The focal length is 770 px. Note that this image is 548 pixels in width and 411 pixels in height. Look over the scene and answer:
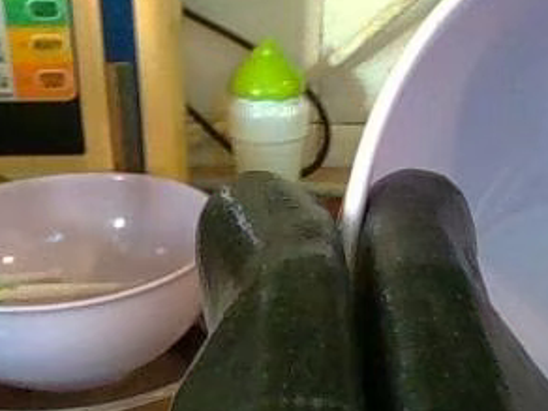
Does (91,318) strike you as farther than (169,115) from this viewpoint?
No

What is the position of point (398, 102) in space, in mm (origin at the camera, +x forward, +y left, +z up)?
(101, -17, 14)

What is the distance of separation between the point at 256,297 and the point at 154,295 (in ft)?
0.725

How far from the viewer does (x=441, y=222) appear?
0.285 ft

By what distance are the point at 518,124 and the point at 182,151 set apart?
0.335m

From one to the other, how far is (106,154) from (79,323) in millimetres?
161

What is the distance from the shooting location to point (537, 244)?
0.155 m

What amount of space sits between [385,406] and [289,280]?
0.049ft

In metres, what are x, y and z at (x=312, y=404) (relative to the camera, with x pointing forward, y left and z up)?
(0.059, -0.003, -0.015)

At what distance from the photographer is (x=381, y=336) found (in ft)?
0.222

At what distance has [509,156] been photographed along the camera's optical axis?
0.479ft

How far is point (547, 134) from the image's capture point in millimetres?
148

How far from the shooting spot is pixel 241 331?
2.64 inches

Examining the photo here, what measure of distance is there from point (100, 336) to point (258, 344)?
0.745 ft

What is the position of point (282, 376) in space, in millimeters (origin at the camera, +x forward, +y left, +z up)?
(61, -1, -14)

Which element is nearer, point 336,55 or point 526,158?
point 526,158

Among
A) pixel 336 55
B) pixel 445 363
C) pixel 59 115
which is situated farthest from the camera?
pixel 336 55

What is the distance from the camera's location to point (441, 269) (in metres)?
0.074

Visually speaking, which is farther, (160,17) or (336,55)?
(336,55)

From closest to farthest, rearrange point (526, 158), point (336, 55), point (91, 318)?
1. point (526, 158)
2. point (91, 318)
3. point (336, 55)

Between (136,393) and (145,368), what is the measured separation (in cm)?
1.2

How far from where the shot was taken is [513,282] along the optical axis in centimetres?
15.2

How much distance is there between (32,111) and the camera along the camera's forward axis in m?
0.406
